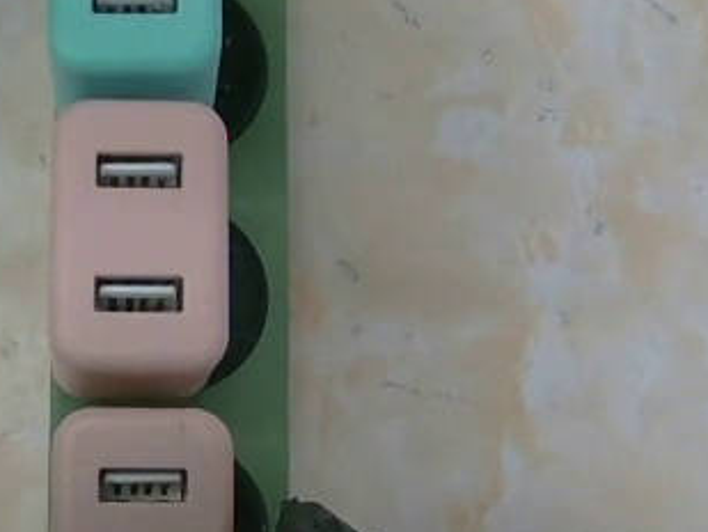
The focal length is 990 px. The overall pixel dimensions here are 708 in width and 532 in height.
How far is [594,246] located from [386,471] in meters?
0.070

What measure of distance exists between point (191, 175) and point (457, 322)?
0.102 metres

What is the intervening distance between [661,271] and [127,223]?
0.478ft

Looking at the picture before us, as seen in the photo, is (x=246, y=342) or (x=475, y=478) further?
(x=475, y=478)

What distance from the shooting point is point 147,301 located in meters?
0.138

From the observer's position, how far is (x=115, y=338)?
0.441 ft

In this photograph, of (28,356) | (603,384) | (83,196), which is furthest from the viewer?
(603,384)

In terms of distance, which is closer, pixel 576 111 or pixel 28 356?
pixel 28 356

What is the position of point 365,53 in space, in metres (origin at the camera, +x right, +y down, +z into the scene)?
(0.001, -0.048, 0.238)

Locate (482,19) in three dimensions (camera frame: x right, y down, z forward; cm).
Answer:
(2.7, -5.6, 24.6)

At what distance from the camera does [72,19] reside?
143 mm

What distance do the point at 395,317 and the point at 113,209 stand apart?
101mm

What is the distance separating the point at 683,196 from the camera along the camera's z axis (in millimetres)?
250

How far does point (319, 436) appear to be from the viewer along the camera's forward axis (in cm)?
21.8

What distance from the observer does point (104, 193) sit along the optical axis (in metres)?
0.138

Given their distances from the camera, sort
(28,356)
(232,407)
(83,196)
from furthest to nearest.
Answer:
(28,356) > (232,407) > (83,196)

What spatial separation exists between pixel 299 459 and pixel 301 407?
0.038 feet

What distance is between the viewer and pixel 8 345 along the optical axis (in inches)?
8.05

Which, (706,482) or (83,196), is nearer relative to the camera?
(83,196)

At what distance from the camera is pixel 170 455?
134 mm

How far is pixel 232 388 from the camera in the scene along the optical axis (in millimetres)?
181

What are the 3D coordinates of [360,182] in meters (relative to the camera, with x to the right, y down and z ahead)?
(0.000, -0.018, 0.231)

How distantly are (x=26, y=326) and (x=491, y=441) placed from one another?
10.5 cm
